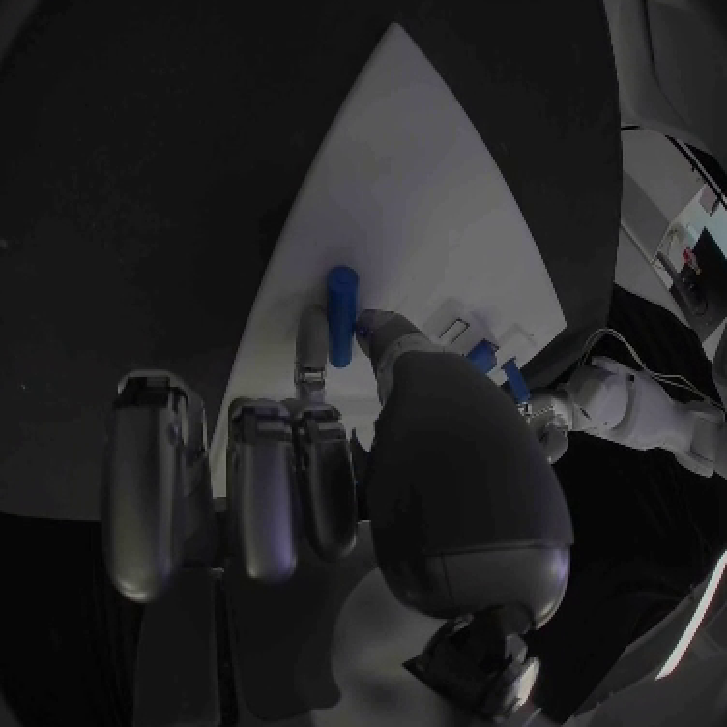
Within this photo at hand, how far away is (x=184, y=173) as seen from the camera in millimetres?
66

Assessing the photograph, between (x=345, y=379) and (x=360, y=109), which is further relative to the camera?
(x=345, y=379)

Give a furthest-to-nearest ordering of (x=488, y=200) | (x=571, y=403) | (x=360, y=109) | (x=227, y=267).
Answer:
1. (x=571, y=403)
2. (x=488, y=200)
3. (x=227, y=267)
4. (x=360, y=109)

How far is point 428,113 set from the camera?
8.0 cm

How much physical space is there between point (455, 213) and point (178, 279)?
0.131 m

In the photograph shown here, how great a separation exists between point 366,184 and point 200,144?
62mm

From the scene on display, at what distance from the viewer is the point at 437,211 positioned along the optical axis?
11.6cm

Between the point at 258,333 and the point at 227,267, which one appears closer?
the point at 227,267

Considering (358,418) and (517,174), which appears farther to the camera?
(358,418)

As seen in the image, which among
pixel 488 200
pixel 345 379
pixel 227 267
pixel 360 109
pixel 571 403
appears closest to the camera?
pixel 360 109

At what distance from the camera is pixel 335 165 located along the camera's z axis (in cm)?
8.5

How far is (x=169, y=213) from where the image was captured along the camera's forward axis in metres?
0.072

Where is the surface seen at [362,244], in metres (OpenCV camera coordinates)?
(0.000, -0.044, 0.115)

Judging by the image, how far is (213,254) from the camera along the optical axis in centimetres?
9.2

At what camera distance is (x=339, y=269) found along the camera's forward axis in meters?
0.117

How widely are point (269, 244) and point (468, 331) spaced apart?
6.36 inches

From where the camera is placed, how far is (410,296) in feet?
0.492

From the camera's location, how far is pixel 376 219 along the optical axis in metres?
0.108

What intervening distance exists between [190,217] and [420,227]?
0.100 m

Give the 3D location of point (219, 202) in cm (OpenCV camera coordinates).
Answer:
(-5.2, -4.7, 7.9)

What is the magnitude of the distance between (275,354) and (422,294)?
3.59 inches

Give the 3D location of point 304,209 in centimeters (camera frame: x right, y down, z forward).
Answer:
(-2.3, -4.8, 9.4)
